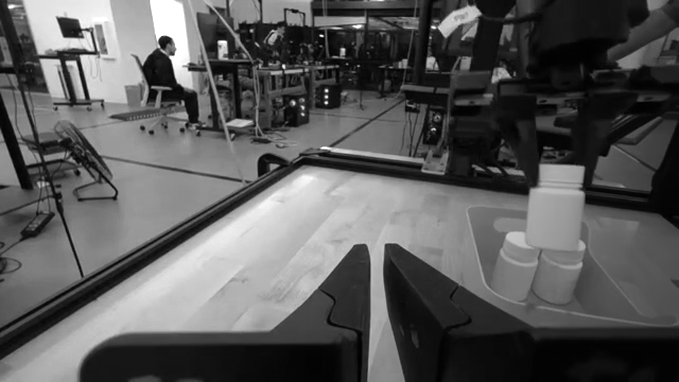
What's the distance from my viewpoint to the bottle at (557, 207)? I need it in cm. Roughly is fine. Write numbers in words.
Twenty-eight centimetres.
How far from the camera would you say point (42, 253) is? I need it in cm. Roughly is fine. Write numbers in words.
One hundred eighty-five centimetres.
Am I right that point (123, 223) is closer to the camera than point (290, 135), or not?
Yep.
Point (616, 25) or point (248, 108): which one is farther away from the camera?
Point (248, 108).
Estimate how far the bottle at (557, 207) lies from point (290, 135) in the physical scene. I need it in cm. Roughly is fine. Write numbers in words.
Three hundred eighty-one centimetres.
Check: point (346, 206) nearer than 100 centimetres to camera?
Yep.
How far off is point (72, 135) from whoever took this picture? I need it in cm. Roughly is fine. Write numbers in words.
Two hundred fifty-two centimetres.
